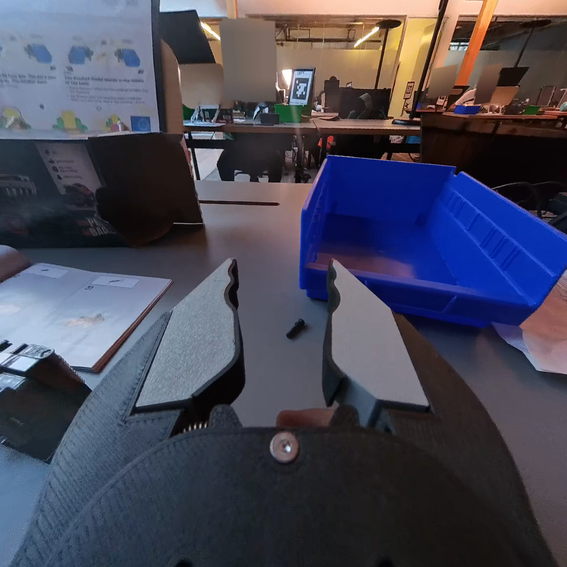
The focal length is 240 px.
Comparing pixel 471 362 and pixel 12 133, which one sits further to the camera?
pixel 12 133

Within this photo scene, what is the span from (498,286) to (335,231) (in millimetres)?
237

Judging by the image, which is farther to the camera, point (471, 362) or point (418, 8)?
point (418, 8)

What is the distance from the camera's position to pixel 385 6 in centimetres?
456.4

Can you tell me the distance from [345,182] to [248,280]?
278 mm

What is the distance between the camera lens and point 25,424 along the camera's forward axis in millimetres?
129

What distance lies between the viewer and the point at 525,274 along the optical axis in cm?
21.6

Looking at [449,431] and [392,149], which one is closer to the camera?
[449,431]

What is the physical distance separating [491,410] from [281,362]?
165 mm

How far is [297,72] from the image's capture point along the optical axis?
209.5 cm

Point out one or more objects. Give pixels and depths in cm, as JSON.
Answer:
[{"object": "single black pin", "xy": [295, 327], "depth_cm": 23.3}, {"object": "empty blue bin", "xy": [429, 245], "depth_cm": 38.7}, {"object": "part-built black chassis", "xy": [27, 374], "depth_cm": 12.8}]

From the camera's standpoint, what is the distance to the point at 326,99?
151.81 inches

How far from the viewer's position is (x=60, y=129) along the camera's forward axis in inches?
14.99

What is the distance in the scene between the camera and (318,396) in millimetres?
186

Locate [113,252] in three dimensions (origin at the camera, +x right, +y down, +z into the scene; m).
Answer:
(-0.249, -0.045, 0.348)

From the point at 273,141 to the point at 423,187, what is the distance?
1529 mm

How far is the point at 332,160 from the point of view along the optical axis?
419 mm

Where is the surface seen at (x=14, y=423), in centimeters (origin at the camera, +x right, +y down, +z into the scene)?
(-14.2, 7.4, 12.5)
